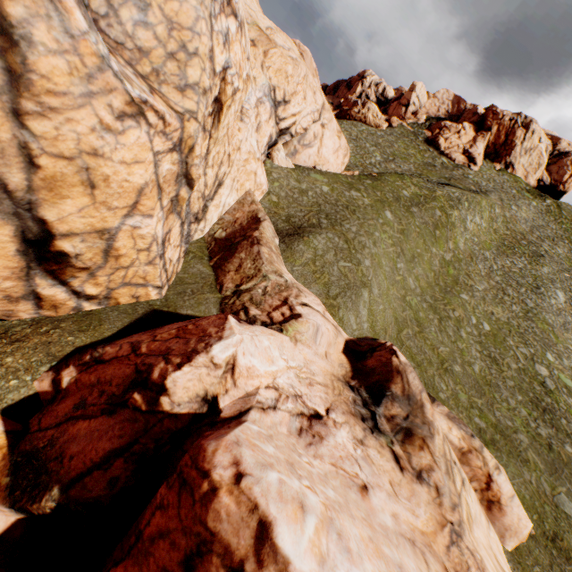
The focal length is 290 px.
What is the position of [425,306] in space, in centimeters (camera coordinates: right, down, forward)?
(1256, 181, 2569)

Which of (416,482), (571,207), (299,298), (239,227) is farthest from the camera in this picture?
(571,207)

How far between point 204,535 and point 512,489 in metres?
17.3

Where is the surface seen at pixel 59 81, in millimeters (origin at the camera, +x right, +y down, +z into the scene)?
(-5889, -5308, 7434)

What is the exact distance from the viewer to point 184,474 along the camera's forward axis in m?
6.16

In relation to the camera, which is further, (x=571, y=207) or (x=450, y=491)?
(x=571, y=207)

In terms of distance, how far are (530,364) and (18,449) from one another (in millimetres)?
35537

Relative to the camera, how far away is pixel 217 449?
20.7ft

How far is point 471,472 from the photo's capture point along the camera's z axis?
46.1ft

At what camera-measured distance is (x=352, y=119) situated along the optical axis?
59.7m

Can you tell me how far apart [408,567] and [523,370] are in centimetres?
2579

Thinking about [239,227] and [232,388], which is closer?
[232,388]

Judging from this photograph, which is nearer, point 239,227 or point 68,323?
point 68,323

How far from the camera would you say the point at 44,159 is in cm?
831

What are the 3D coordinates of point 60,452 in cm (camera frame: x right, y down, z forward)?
(-628, 464, 796)

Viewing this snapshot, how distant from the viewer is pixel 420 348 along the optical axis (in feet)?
71.9

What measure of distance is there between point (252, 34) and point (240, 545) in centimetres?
2886

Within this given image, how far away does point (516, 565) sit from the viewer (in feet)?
42.9

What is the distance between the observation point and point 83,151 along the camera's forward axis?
874 centimetres

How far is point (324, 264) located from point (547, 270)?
40631 millimetres

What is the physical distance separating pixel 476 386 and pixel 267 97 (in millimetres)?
27770

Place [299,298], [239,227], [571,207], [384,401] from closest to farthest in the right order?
[384,401], [299,298], [239,227], [571,207]

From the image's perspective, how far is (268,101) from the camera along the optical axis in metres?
22.9
